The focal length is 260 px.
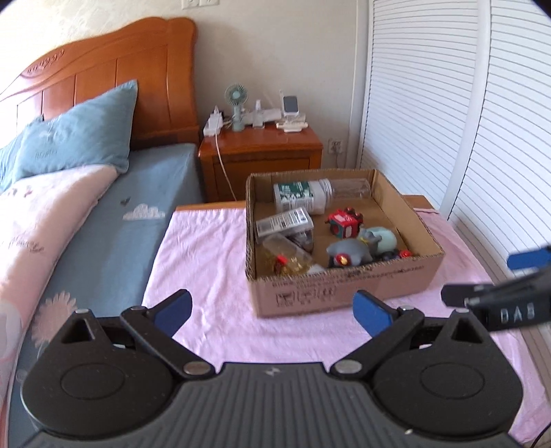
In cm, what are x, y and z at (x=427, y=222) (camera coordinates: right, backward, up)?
(30.6, -44.4, 1.8)

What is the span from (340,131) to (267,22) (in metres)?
0.70

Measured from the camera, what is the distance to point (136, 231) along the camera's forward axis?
57.9cm

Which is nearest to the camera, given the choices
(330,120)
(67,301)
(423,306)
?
(423,306)

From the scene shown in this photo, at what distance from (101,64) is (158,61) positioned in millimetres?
311

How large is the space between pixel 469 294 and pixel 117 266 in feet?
1.94

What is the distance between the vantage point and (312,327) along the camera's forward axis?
0.30 meters

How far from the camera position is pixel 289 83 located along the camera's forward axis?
3.660 feet

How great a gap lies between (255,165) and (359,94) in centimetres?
72.4

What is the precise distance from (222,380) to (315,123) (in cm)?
137.5

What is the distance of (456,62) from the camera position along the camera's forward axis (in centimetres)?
47.7

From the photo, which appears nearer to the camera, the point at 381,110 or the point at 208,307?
the point at 208,307

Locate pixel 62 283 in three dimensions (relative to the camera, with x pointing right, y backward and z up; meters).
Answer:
(-0.482, -0.431, -0.120)

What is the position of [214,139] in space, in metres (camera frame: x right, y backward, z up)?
(-0.239, -0.980, 0.376)

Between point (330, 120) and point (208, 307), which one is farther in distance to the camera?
point (330, 120)

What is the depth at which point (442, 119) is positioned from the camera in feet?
2.08

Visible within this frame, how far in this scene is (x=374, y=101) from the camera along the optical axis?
3.524 feet

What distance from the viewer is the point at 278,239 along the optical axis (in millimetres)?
330

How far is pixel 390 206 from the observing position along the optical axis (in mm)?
422

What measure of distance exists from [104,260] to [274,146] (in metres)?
0.69

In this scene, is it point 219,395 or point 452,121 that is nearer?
point 219,395

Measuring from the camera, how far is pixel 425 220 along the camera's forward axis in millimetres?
447

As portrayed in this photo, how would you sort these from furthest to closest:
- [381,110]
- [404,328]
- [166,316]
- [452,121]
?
[381,110], [452,121], [166,316], [404,328]
